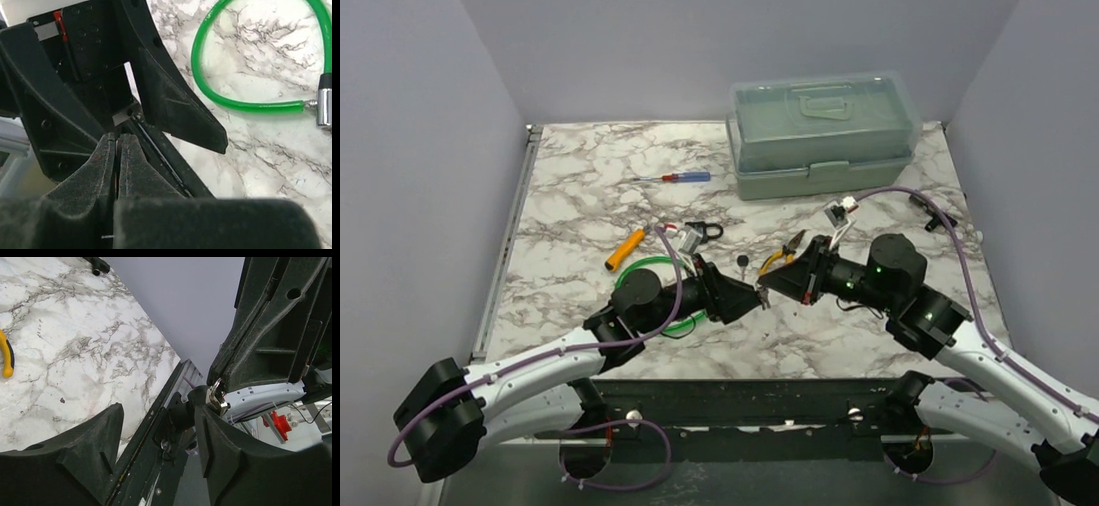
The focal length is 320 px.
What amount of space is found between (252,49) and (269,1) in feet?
0.23

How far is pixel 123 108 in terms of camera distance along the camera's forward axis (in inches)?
9.78

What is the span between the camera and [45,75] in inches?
6.73

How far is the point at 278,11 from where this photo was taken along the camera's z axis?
0.43 m

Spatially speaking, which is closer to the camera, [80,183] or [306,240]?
[306,240]

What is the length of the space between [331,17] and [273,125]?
140 millimetres

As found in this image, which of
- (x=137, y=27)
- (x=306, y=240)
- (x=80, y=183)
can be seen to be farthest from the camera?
(x=137, y=27)

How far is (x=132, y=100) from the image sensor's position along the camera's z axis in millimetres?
256

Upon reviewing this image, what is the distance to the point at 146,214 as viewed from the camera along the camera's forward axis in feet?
0.12

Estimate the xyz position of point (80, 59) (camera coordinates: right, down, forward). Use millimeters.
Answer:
(-56, -43, 207)

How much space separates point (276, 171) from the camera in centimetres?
38.0

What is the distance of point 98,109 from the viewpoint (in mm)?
224

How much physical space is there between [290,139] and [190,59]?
209 millimetres

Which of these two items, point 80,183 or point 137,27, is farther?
point 137,27

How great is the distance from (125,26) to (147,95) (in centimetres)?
5.1

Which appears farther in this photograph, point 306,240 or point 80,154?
point 80,154

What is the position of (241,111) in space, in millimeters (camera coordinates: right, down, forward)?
(97, -17, 429)

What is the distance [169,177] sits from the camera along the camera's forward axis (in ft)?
1.59

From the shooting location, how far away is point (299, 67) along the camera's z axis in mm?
392

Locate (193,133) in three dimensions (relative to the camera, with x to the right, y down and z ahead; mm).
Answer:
(17, 5, 212)

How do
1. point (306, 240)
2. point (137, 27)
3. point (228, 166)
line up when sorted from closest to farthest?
point (306, 240) → point (137, 27) → point (228, 166)

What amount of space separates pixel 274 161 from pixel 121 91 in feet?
0.73

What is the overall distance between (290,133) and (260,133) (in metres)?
0.04
